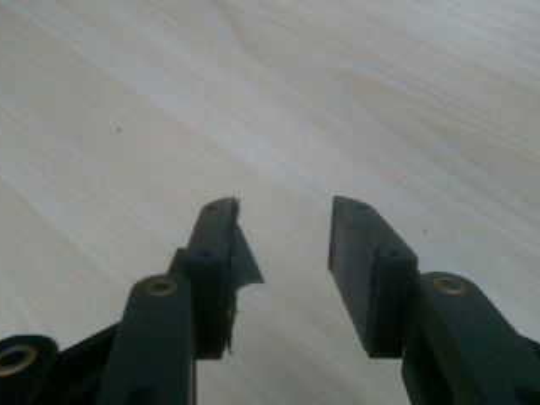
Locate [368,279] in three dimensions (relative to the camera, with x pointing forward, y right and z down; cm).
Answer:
(7.8, 2.1, 1.6)

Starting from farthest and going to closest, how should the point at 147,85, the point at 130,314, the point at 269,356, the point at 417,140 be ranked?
the point at 147,85 > the point at 417,140 > the point at 269,356 > the point at 130,314

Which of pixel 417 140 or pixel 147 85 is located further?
pixel 147 85

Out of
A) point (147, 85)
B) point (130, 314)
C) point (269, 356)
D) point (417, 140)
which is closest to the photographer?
point (130, 314)

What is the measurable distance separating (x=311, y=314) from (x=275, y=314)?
0.59 inches

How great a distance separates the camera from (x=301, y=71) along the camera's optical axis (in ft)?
0.62

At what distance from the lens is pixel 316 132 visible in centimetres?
18.0

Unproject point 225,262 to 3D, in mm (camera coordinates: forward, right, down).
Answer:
(75, -9, 12)

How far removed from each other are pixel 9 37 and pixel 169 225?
0.17 m

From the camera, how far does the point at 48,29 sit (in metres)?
0.21

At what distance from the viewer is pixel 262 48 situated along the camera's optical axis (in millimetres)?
196

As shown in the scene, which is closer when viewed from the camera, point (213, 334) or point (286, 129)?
point (213, 334)

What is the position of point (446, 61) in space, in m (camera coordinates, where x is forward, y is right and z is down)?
(0.184, 0.087, -0.069)

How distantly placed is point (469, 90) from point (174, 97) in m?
0.15

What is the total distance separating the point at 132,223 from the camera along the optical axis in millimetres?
174

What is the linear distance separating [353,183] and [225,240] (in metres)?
0.10

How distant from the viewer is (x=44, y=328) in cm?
16.3

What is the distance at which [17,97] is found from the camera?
203 mm

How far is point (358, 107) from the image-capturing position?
18.1 centimetres

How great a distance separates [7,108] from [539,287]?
277 millimetres

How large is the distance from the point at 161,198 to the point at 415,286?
5.24 inches

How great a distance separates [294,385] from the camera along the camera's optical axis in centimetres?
14.8

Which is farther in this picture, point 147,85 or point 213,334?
point 147,85
